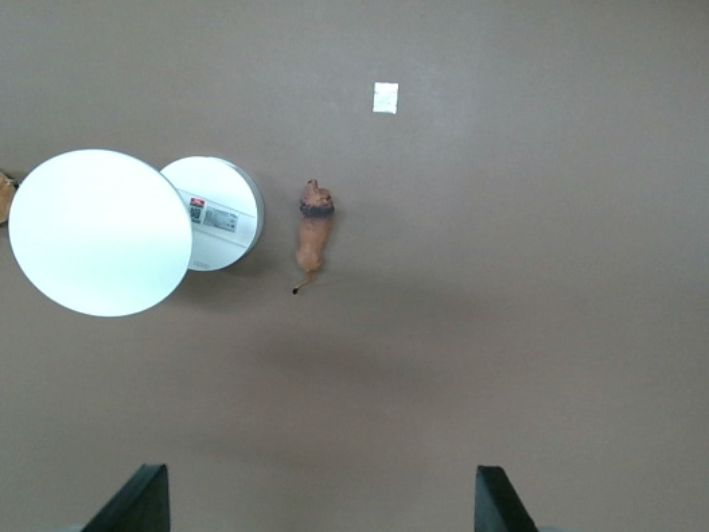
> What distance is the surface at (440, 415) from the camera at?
About 60.6 cm
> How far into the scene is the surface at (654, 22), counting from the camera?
About 52.4 cm
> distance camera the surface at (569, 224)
About 56.3 cm
